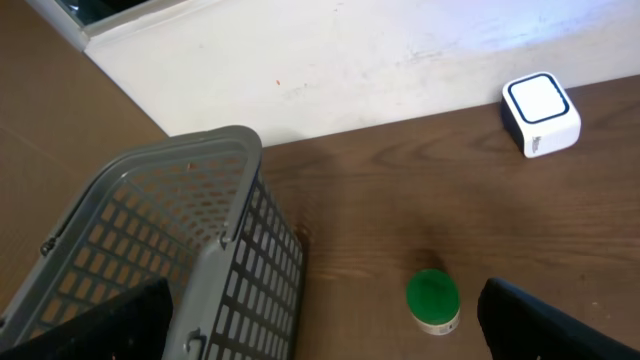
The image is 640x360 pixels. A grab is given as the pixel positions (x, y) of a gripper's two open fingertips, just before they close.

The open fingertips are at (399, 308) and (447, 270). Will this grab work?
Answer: Yes

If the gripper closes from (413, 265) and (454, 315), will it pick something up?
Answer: No

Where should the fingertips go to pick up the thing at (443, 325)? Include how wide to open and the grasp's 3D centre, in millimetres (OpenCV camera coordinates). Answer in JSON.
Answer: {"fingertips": [[402, 308], [466, 297]], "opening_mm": 86, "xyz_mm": [149, 164, 433]}

